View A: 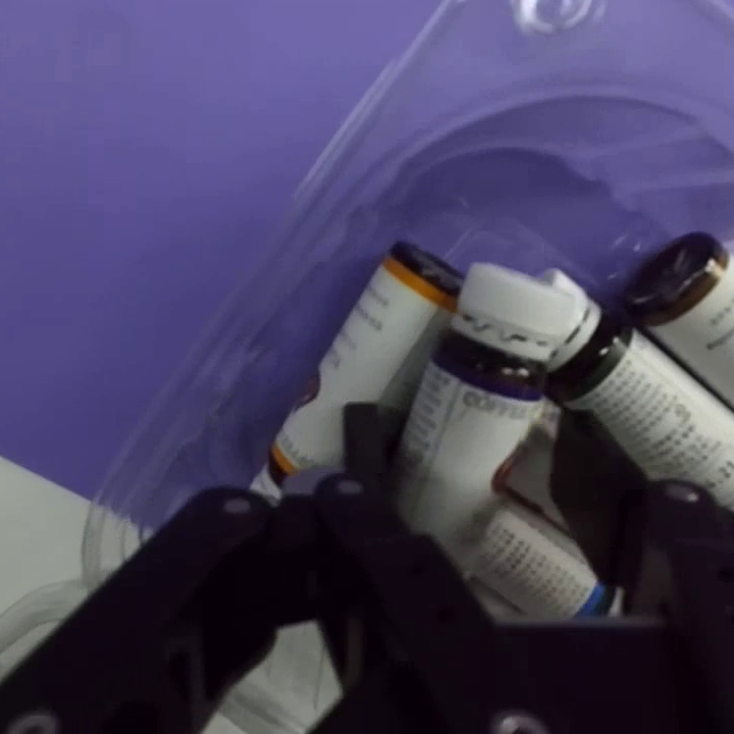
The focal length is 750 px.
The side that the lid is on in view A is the right.
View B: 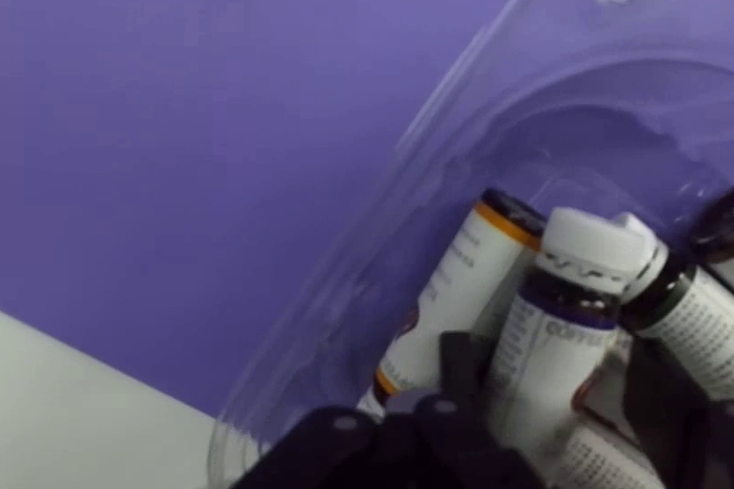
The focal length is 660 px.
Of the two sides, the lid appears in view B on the right.
